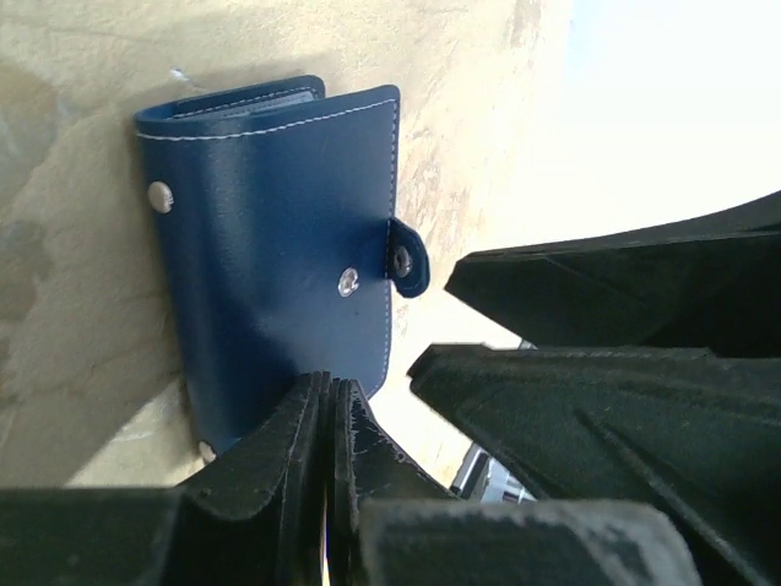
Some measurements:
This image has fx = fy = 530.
how far the wallet at (269,156) from gripper fingers -> roughly 2.6 inches
